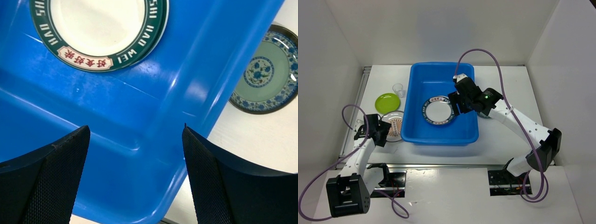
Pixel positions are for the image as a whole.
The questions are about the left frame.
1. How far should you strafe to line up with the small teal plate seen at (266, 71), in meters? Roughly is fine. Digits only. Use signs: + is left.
-0.22
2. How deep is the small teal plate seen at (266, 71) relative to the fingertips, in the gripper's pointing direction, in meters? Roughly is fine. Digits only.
0.19
